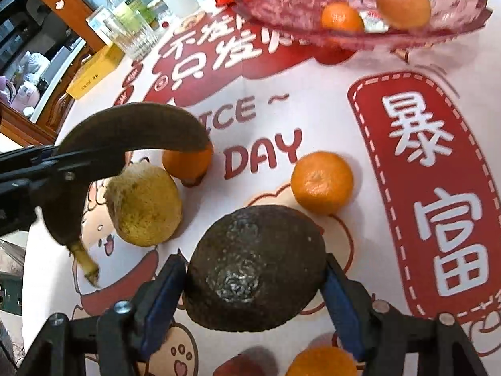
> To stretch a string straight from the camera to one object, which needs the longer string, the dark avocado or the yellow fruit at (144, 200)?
The yellow fruit.
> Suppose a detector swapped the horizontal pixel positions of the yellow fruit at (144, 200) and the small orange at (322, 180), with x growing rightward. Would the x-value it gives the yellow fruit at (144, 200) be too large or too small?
Too large.
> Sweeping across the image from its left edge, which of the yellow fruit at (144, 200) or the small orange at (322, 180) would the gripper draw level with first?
The yellow fruit.
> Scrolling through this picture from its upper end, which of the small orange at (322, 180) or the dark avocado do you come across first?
The small orange.
